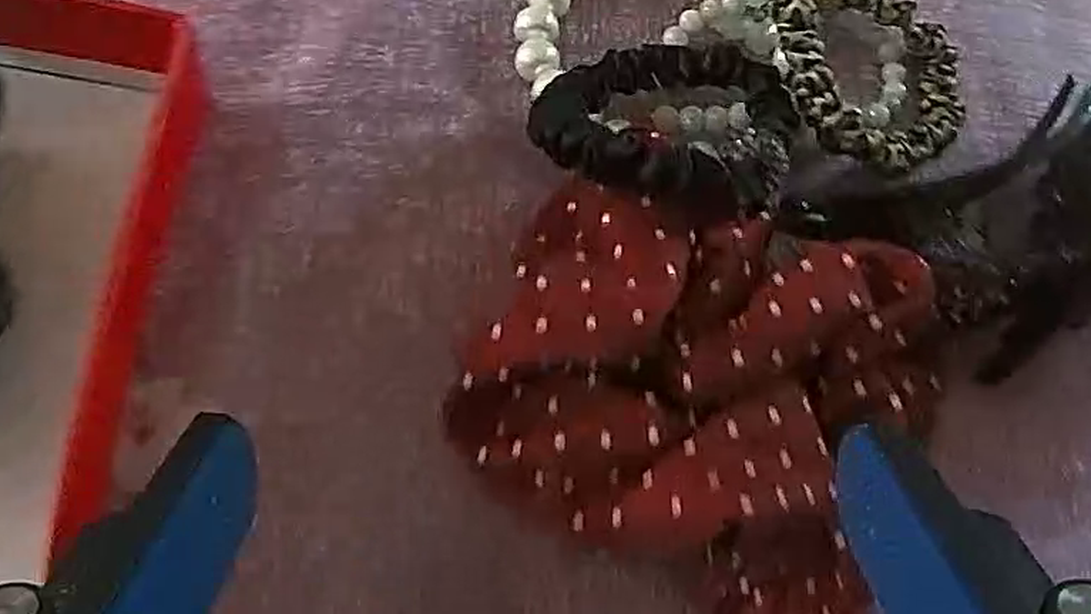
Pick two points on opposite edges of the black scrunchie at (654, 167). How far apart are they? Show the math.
Physical span ≈ 5.1 cm
Edge pixels: (551, 83), (790, 149)
Apparent span = √((790 - 551)² + (149 - 83)²) = 248 px
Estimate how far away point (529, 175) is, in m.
0.185
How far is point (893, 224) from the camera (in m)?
0.159
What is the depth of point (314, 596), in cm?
14.1
